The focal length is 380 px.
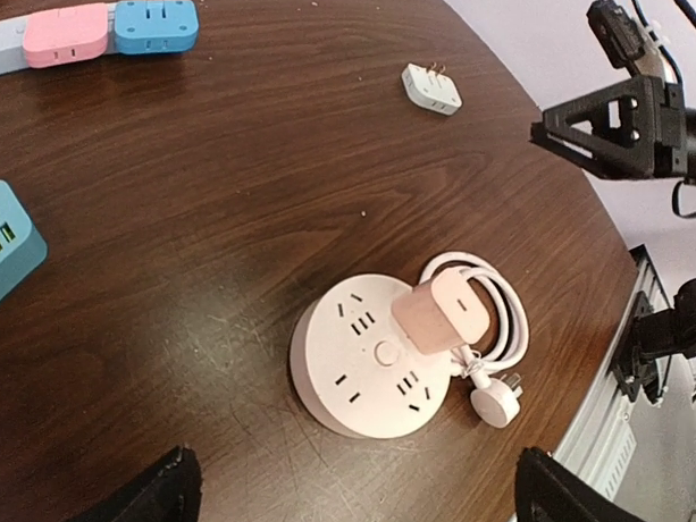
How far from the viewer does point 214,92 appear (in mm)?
274

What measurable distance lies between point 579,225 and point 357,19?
15.50 inches

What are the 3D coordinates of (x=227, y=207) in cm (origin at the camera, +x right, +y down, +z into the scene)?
(-8.0, -3.6, 24.4)

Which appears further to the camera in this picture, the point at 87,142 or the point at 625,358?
the point at 625,358

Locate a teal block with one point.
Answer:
(3,247)

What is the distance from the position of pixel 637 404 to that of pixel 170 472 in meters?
0.534

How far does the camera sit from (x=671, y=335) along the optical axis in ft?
1.168

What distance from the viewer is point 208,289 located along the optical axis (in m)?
0.218

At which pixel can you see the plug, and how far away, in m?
[452,313], 0.199 m

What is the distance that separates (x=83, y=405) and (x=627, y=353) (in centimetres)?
54.0

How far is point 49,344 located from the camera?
0.163 meters

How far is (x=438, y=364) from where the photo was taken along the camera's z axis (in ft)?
0.762

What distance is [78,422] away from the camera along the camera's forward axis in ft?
0.512

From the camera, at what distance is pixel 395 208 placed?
12.12 inches

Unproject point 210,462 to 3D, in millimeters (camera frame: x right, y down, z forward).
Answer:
(-76, 109, 180)

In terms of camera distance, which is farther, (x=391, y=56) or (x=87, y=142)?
(x=391, y=56)

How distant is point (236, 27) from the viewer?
31.6cm

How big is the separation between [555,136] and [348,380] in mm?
205

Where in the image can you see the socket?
(361, 355)

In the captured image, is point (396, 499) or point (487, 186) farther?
point (487, 186)
